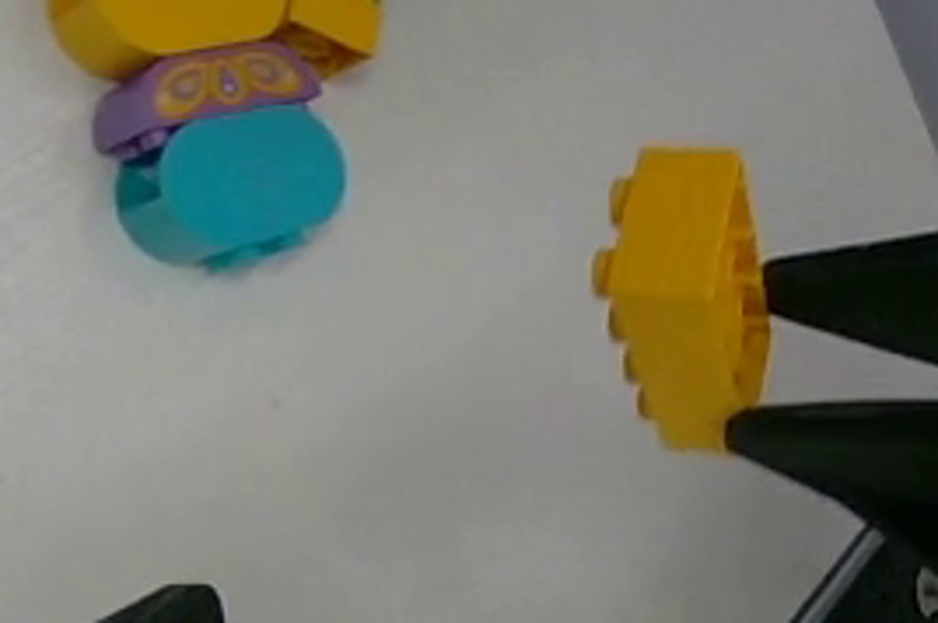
Given that the small yellow plastic brick at 680,274 won't move, must the purple lego at 229,75 go left or right to reach it?
[1] right
[2] left
-> [1]
The purple lego at 229,75 is the goal; which way does the small yellow plastic brick at 680,274 move relative to the camera: farther or closer?
[1] closer
[2] farther
-> [2]
To get to the purple lego at 229,75, what vertical direction in the photo does the small yellow plastic brick at 680,274 need to move in?
[1] down
[2] up
-> [2]
